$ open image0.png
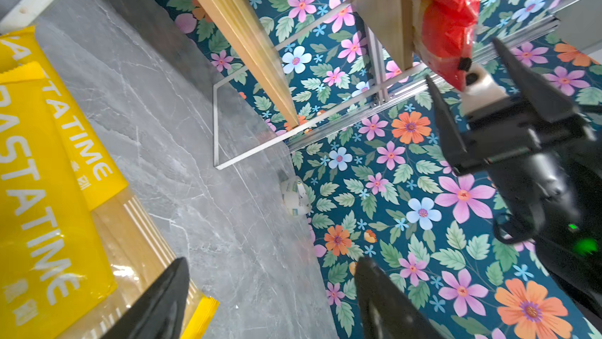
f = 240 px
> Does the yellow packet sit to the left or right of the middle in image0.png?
left
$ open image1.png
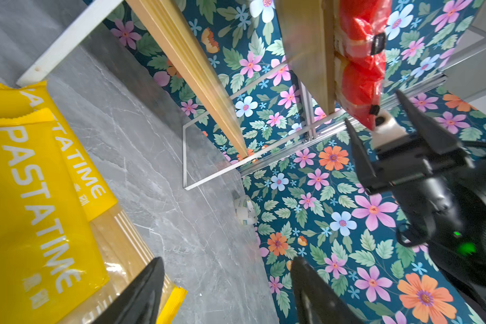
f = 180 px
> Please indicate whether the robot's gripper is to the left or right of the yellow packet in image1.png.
right
